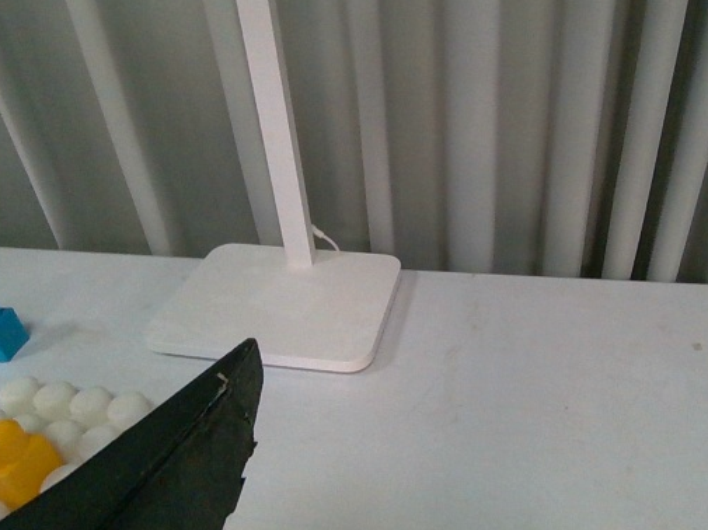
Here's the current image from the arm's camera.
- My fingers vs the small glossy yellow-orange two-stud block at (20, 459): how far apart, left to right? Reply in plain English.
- Something like 25.3 cm to the left.
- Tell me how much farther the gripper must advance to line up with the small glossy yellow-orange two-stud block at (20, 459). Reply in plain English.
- I'd say 13.8 cm.
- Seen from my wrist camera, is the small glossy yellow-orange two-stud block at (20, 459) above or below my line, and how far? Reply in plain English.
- Just 21.2 cm down.
